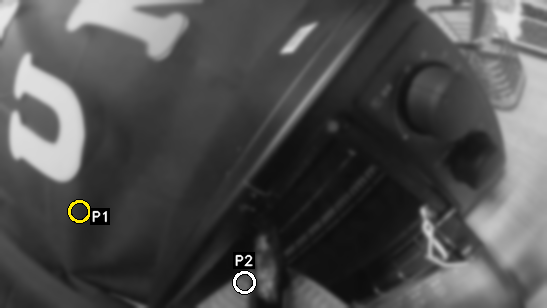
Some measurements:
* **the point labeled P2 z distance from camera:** 11 cm
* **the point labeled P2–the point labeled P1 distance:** 63 cm
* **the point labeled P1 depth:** 46 cm
